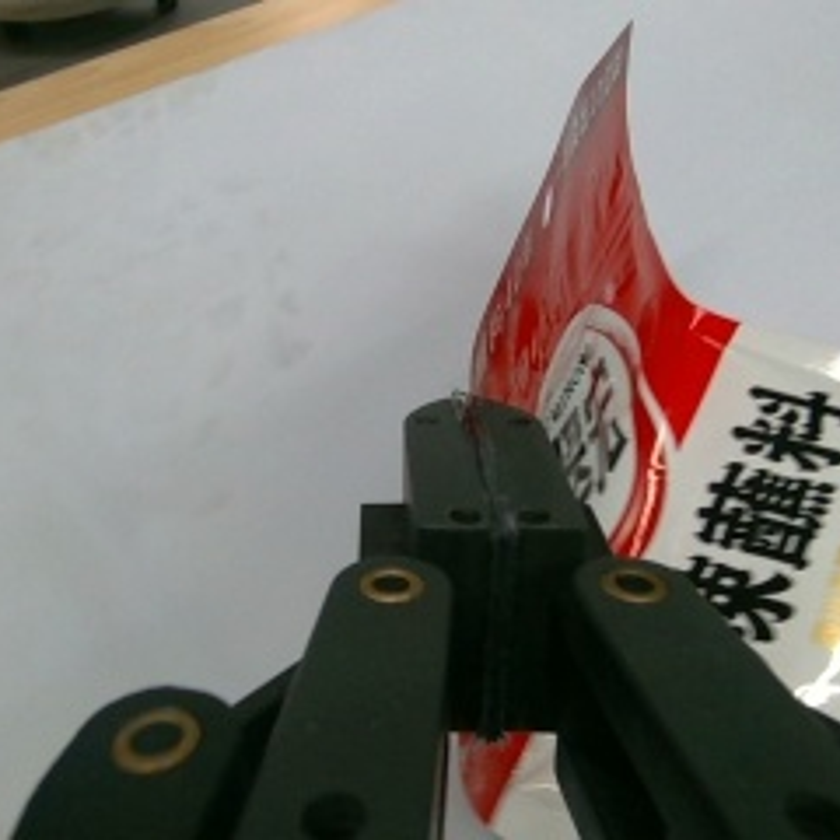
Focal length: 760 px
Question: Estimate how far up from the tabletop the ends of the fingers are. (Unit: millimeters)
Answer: 82

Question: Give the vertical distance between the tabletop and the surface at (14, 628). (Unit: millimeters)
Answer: 0

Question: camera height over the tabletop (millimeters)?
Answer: 177

